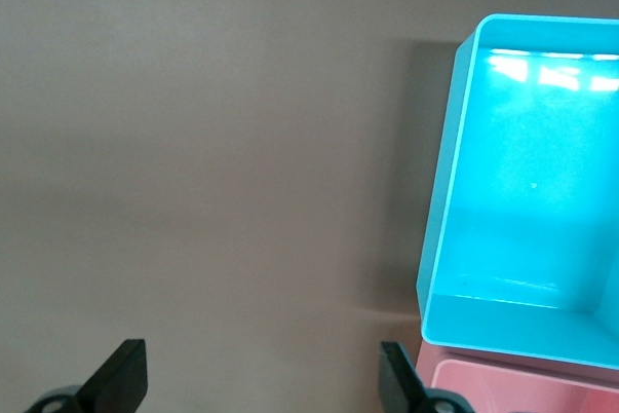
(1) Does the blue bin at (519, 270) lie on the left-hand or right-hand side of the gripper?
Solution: right
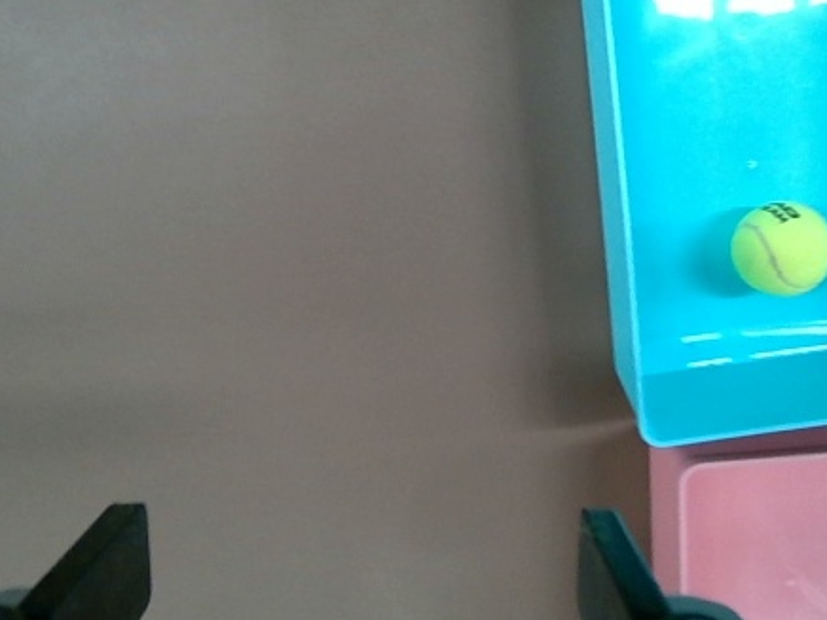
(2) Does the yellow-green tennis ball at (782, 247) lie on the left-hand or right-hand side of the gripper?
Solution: right
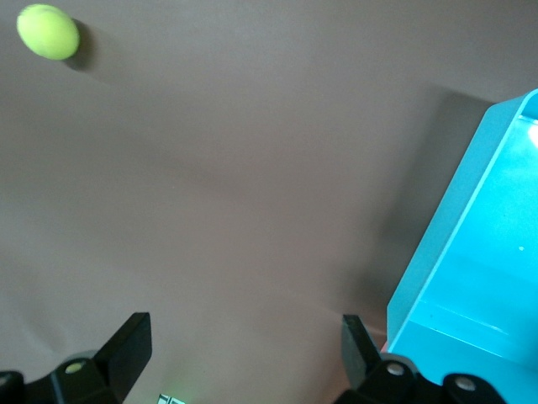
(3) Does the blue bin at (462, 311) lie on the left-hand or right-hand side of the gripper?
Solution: right
